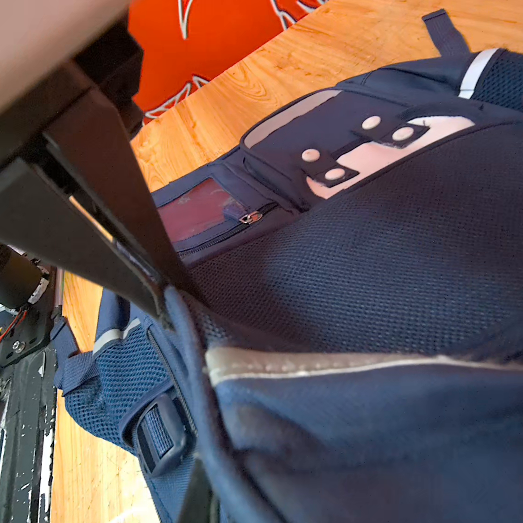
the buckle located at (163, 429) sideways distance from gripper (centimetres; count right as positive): -3.3
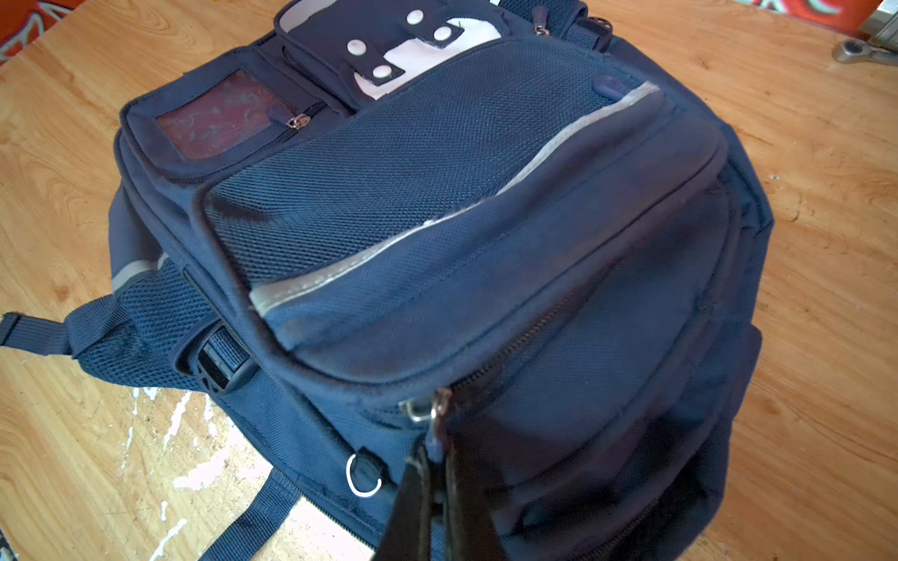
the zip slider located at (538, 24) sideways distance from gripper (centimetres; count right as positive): 8.4
